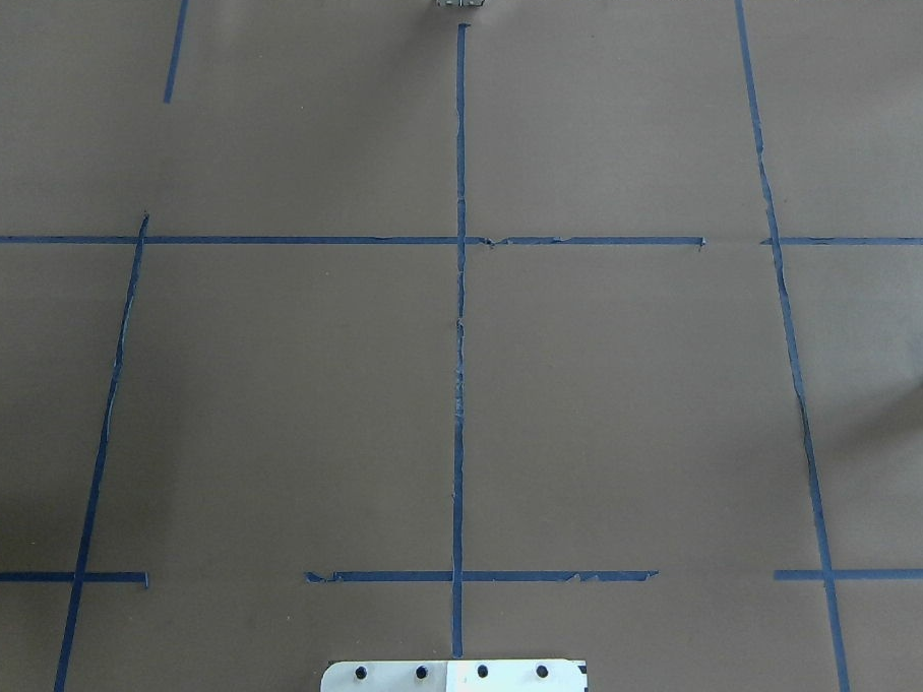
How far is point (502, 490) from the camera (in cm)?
78.9
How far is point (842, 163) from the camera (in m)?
0.941
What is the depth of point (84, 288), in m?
0.868
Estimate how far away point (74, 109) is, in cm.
96.7
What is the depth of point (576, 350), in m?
0.854
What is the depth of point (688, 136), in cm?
95.9
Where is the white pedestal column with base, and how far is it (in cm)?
(401, 675), 71.0 cm
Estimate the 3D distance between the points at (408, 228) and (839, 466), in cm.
57.9
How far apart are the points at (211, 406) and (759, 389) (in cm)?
63.6
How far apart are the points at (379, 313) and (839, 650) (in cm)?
61.7
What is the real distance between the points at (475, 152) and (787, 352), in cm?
46.5
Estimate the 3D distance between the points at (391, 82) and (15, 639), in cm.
79.0
